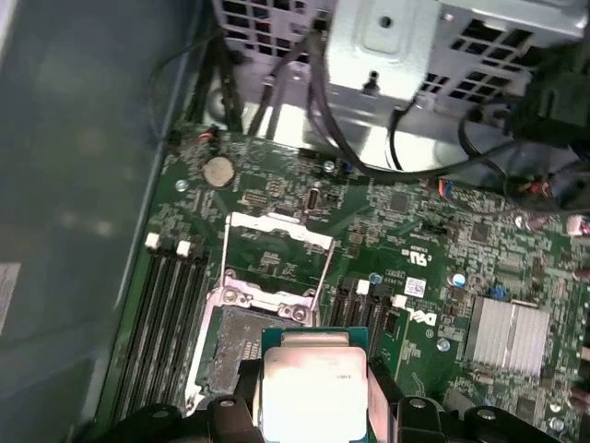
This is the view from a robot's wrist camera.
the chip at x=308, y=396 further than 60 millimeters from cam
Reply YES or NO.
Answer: YES
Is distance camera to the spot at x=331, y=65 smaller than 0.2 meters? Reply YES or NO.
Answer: YES
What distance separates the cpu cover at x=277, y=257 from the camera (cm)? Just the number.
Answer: 24.5
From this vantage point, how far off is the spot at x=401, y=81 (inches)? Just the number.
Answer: 6.7
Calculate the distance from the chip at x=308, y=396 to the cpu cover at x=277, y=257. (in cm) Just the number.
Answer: 11.3
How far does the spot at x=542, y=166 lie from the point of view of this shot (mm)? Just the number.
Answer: 261
